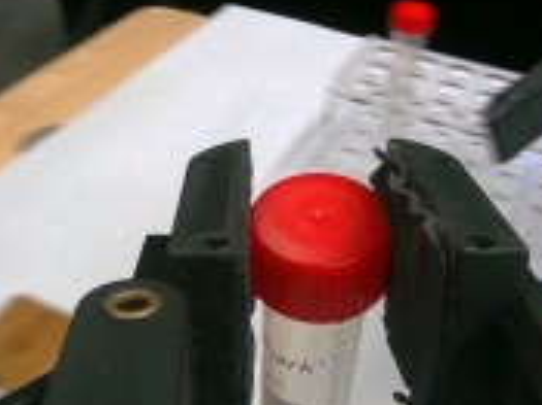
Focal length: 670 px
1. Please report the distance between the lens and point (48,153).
46.7 centimetres.
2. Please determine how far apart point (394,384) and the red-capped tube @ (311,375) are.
24.4 centimetres.
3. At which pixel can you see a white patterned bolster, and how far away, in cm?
Not in this picture.
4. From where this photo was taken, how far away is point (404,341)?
9.0 centimetres.
